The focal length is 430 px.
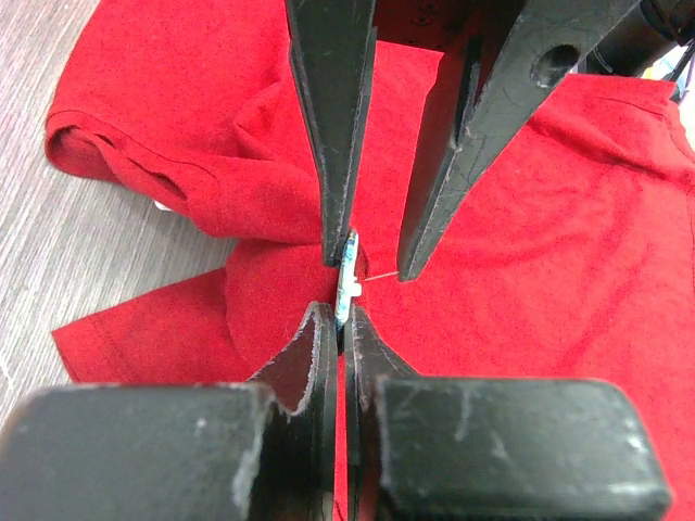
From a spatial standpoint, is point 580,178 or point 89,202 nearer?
point 89,202

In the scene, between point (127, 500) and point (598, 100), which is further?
point (598, 100)

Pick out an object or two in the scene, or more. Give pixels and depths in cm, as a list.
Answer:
- brooch (348, 284): 13.0 cm

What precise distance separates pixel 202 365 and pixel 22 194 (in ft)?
0.508

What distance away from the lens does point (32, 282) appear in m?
0.251

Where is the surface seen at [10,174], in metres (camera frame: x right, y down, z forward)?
(-0.212, -0.056, 0.264)

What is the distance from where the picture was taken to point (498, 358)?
0.323 metres

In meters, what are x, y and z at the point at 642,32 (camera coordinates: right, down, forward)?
(0.277, -0.217, 0.397)

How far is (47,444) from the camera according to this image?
31 millimetres

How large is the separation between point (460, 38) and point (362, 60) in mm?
37

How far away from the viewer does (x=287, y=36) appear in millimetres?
347

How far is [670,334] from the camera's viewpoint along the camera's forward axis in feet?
1.226

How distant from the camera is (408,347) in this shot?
12.02 inches

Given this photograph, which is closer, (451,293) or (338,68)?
(338,68)

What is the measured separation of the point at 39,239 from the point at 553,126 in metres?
0.418

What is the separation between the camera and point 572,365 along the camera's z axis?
1.109 ft

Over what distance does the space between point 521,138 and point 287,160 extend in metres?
0.221

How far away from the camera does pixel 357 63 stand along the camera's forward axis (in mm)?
92
